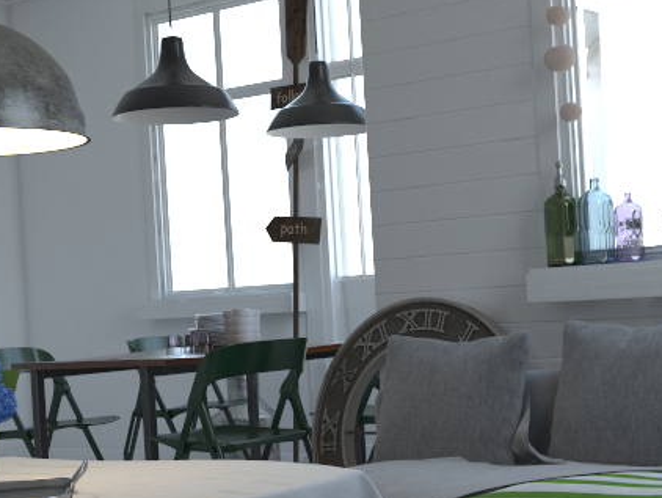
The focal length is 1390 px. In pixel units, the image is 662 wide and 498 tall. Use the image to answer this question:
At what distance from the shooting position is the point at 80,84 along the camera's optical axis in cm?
1074

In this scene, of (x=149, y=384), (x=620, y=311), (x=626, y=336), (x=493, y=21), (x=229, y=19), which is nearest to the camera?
(x=626, y=336)

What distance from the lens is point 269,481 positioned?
339cm

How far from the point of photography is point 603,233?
11312 mm

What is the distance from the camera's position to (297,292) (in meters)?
9.12

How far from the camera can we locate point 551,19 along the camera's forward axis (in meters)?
5.33

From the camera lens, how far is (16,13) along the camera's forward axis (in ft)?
36.7

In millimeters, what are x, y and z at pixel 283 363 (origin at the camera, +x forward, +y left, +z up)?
(6140, 209, -506)

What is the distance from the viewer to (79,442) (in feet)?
35.4

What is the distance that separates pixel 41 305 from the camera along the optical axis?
1105 centimetres

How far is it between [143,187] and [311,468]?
695 cm

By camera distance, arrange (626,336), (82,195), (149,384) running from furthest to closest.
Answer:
(82,195)
(149,384)
(626,336)

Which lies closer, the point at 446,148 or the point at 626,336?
the point at 626,336

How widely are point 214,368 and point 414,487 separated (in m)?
1.66

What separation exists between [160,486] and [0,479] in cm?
61

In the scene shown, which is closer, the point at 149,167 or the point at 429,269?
the point at 429,269

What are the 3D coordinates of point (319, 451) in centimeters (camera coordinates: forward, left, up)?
(608, 5, -89)

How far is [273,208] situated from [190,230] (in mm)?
808

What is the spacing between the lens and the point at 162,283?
10.2m

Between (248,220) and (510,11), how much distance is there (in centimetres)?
440

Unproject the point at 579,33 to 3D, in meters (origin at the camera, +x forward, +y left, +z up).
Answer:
(5.51, -0.99, 0.85)

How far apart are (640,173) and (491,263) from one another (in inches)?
28.7

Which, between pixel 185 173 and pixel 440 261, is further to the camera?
pixel 185 173
